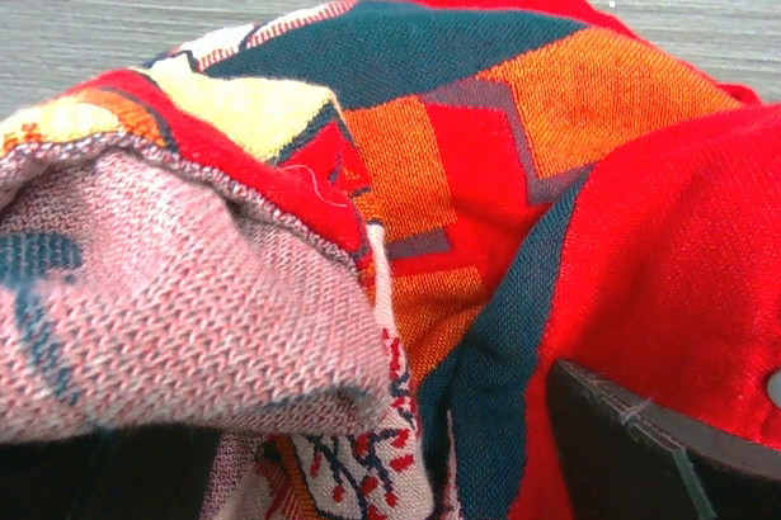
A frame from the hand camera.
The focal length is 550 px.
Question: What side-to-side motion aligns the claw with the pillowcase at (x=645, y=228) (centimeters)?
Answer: 5.8 centimeters right.

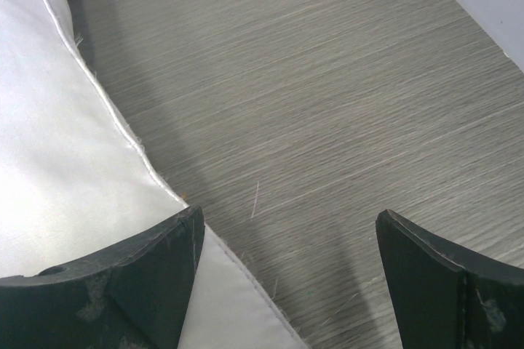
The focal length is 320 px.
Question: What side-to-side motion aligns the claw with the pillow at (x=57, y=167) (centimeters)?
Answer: 15.6 centimeters left.

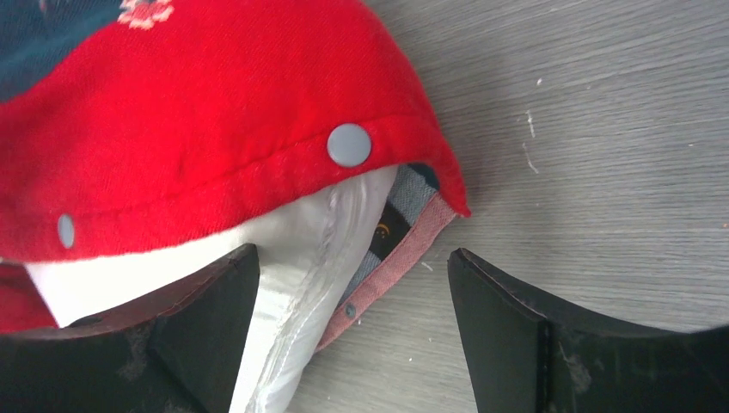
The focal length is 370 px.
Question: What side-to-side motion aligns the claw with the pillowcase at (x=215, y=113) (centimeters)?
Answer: 4.3 centimeters left.

